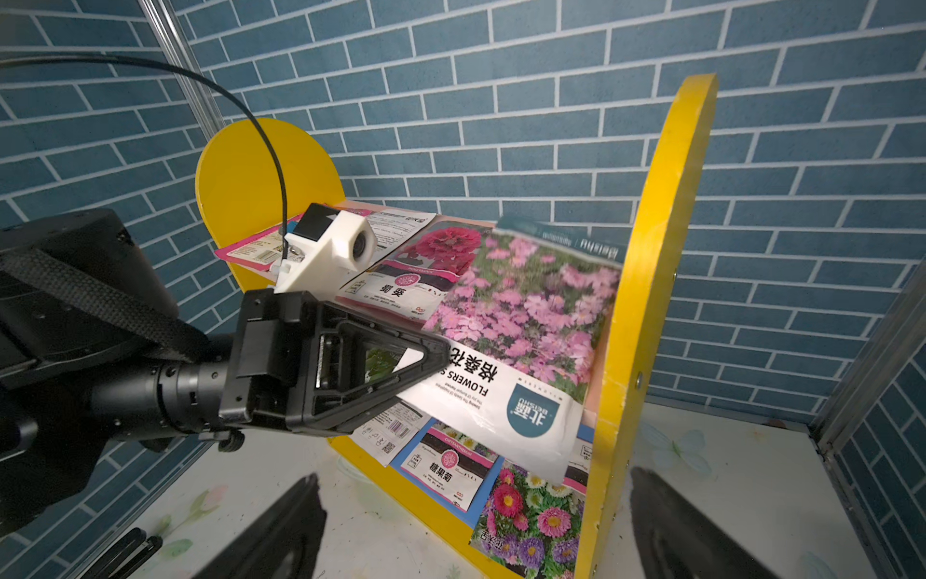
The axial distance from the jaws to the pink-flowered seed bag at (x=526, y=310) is 13.4 cm.
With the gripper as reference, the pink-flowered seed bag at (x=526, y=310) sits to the right.
